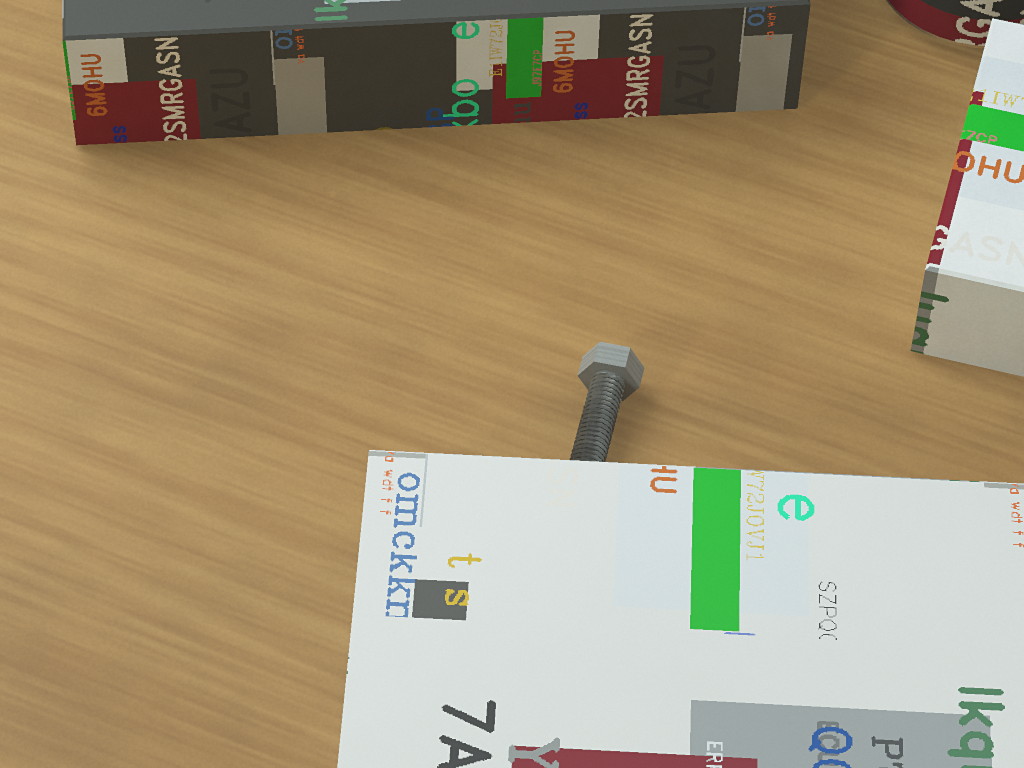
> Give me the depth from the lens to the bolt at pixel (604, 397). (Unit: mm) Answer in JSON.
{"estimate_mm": 728}
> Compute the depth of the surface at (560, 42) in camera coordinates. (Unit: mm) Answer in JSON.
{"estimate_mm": 770}
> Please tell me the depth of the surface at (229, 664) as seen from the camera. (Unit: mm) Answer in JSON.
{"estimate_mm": 693}
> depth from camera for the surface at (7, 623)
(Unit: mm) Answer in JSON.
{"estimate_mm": 699}
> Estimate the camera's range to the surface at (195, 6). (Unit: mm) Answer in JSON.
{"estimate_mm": 762}
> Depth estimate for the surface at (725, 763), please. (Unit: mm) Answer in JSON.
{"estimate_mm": 646}
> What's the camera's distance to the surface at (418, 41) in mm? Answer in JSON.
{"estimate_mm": 765}
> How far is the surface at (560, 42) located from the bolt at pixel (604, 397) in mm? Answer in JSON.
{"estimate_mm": 95}
